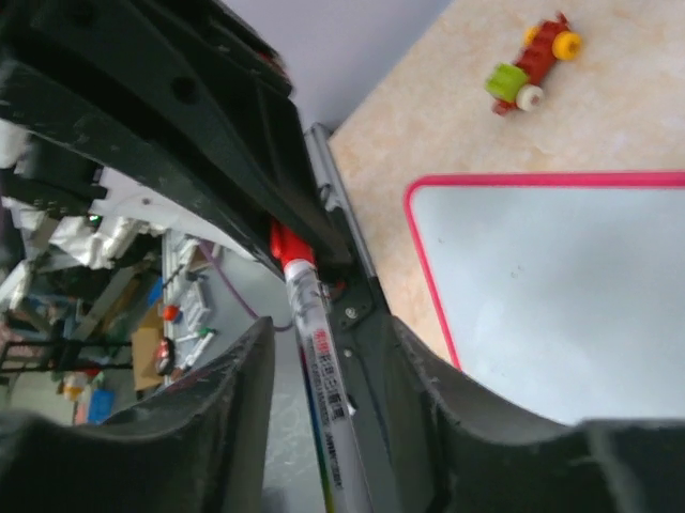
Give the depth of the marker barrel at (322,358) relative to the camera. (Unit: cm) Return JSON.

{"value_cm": 12.7}

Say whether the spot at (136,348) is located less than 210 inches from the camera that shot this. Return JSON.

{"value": true}

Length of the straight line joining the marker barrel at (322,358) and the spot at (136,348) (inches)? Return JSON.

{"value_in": 103.3}

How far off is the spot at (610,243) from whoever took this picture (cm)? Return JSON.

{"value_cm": 21.9}

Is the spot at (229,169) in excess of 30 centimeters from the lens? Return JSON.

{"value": false}

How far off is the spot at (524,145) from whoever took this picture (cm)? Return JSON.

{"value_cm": 51.4}

